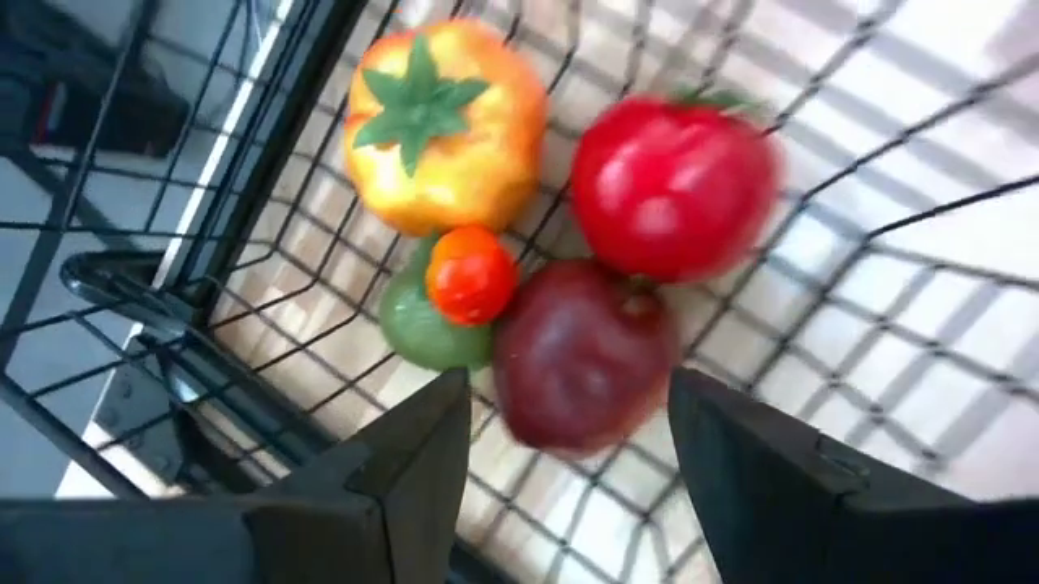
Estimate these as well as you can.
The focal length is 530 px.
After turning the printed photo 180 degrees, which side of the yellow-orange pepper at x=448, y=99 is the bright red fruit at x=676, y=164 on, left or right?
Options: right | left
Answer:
left
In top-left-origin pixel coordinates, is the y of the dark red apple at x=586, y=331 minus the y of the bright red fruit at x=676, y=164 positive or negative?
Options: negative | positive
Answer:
positive
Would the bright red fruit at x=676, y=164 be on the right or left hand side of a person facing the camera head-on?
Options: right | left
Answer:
left
